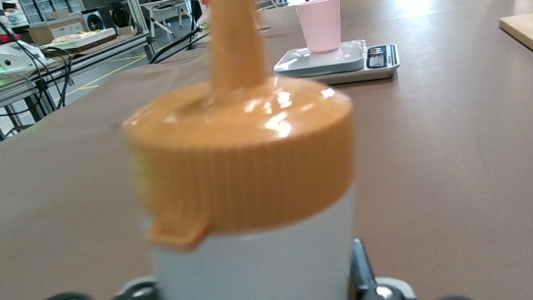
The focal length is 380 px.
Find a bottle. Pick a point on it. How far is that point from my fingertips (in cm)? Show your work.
Where the fingertips would meet: pixel (277, 256), depth: about 16.4 cm
Bottle: pixel (251, 206), depth: about 7.9 cm
Ahead = object depth - fingertip depth = 7.9 - 16.4 = -8.5 cm
Right of the fingertips: about 0.0 cm
Down from the fingertips: about -4.1 cm
Straight-line distance = sqrt(ahead^2 + right^2 + down^2) = sqrt((-8.5)^2 + 0.0^2 + (-4.1)^2) = 9.4 cm
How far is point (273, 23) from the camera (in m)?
1.359
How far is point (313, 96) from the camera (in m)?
0.091
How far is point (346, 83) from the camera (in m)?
0.590
